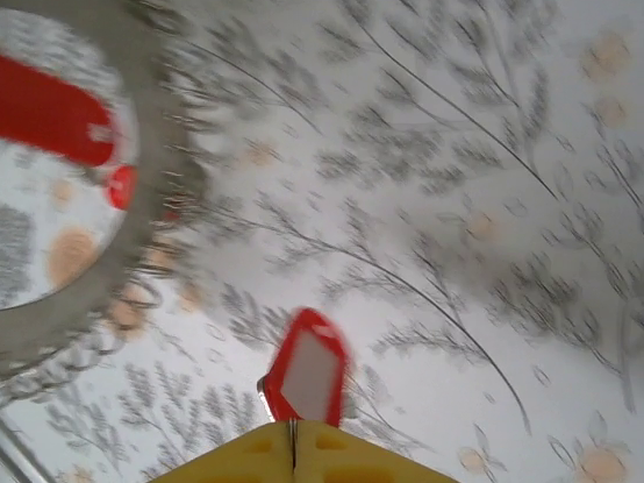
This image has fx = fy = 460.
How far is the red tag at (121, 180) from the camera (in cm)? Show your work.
True size ~ 2.2 cm
Edges: (115, 207), (126, 165)
Size in the image = sqrt((126 - 115)**2 + (207 - 165)**2) = 43 px
Depth = focal length * true size / size in the image = 460 * 2.2 / 43 = 23.5 cm
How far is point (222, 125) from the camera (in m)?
0.208
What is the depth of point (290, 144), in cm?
19.5
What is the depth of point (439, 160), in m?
0.173
